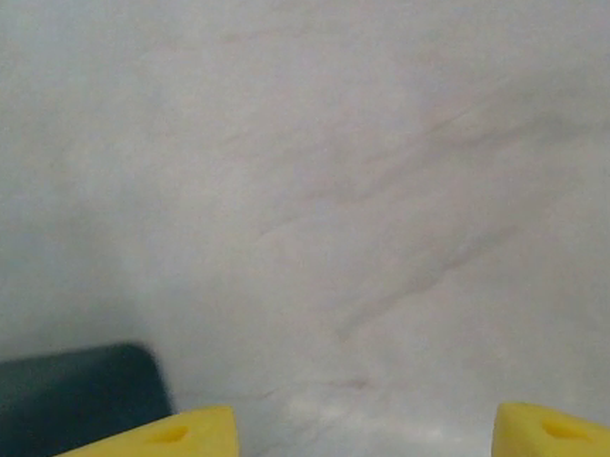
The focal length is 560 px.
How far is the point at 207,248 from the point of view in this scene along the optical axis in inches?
7.42

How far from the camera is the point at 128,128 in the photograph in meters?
0.191

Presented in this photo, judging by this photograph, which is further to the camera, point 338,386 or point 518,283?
point 338,386

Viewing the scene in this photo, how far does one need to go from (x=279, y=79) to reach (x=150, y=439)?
0.378 ft

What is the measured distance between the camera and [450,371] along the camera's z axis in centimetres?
16.6

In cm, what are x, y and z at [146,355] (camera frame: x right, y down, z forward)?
(-5.6, 4.5, 20.4)

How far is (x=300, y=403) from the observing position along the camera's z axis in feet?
0.615

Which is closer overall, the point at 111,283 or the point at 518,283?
the point at 518,283

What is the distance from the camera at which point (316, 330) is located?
180 millimetres

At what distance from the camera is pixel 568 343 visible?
15.1cm

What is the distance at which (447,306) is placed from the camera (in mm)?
162

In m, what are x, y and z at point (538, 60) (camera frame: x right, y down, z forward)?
(0.061, -0.044, 0.140)

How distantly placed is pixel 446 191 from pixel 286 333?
7.0cm

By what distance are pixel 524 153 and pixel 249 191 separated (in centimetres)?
8.4

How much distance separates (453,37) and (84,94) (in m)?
0.124

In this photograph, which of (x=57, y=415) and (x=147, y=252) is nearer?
(x=57, y=415)

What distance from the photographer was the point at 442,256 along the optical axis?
15.9 cm

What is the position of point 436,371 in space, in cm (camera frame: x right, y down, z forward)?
(4.0, 4.4, 16.7)

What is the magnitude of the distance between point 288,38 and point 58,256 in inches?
4.68

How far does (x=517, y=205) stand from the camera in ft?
0.488

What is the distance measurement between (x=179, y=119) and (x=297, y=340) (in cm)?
8.1
